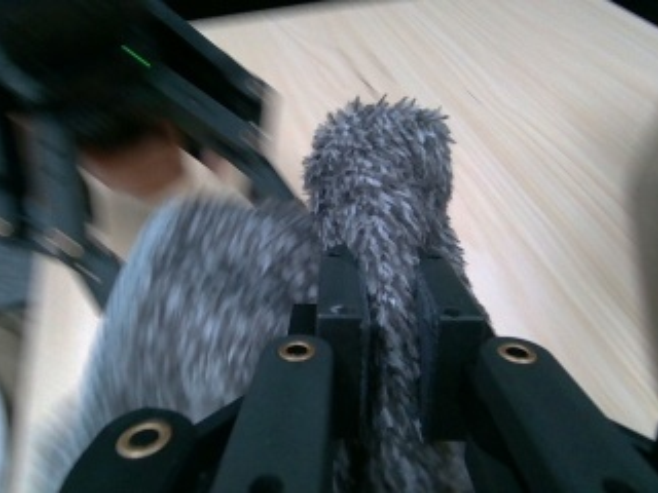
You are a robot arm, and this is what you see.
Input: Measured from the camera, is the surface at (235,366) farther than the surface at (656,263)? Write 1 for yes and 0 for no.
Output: 0
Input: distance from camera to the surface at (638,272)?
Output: Somewhere near 26.0 cm.
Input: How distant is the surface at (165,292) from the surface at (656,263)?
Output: About 26.5 cm apart.
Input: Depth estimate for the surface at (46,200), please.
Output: That's 15.1 cm.
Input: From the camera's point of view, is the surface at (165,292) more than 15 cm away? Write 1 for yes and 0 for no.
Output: 0
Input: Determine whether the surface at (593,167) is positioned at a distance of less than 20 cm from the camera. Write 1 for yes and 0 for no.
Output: 0
